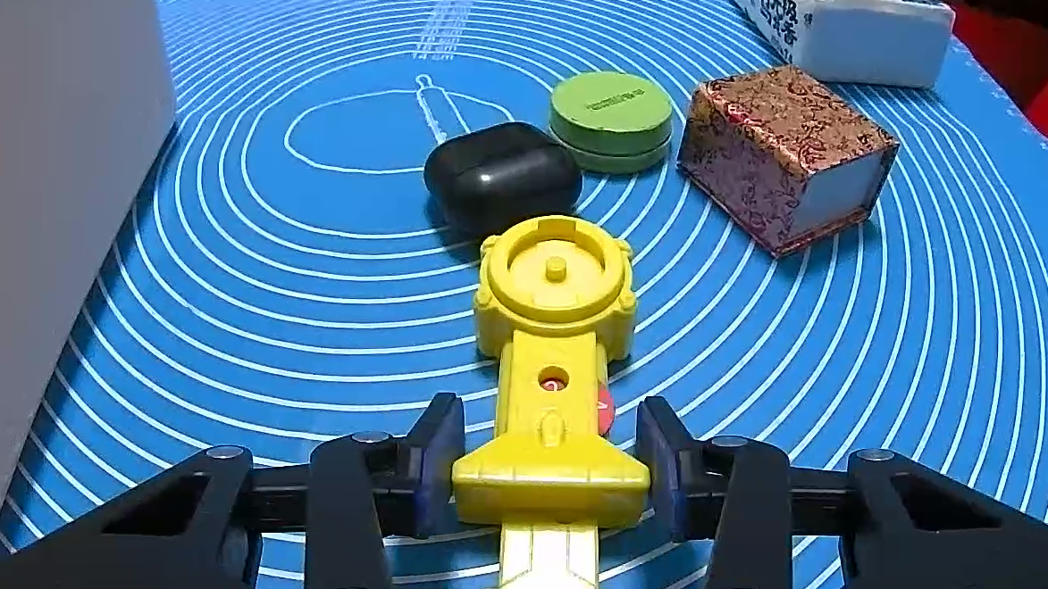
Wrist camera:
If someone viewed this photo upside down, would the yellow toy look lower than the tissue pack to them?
No.
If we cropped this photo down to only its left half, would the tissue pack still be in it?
No.
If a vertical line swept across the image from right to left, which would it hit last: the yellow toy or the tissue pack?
The yellow toy.
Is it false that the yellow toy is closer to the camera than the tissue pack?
No.
